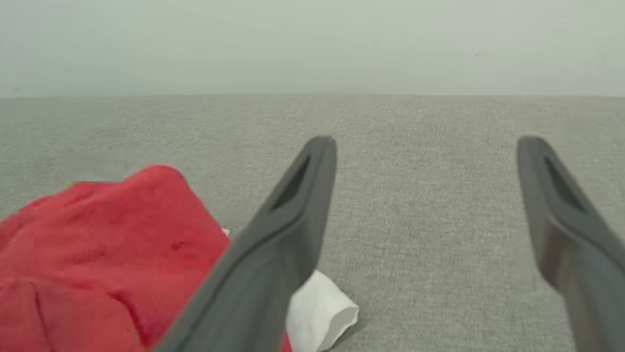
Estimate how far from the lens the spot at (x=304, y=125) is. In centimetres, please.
42.4 cm
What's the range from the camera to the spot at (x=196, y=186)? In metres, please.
0.372 m
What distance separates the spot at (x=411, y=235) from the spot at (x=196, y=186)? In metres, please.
0.171 m
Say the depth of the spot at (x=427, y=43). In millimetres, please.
563 mm
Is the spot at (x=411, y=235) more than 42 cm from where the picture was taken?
no
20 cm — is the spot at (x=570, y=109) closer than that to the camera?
no
